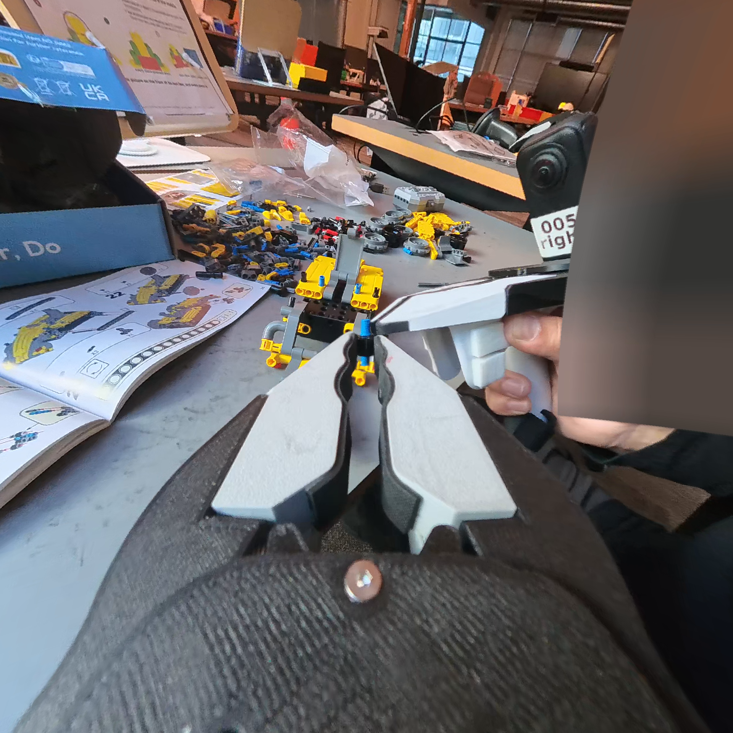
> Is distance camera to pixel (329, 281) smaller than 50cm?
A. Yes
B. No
A
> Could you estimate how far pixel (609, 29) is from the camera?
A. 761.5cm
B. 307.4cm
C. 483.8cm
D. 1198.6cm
C
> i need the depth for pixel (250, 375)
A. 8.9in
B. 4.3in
A
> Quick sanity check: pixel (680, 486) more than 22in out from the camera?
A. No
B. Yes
B
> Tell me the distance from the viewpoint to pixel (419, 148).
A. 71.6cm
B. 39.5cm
A
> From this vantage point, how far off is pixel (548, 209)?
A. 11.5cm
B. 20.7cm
B
